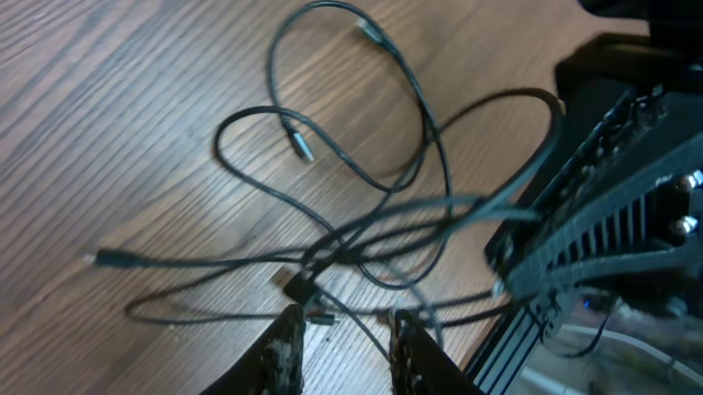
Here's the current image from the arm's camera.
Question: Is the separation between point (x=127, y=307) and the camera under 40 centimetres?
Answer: Yes

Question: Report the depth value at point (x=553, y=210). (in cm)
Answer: 12.0 centimetres

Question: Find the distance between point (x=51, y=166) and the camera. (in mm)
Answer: 244 millimetres

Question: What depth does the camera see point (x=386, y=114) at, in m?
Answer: 0.359 metres

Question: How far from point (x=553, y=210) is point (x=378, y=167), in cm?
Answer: 24.3 centimetres

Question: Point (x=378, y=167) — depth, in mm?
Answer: 357 millimetres

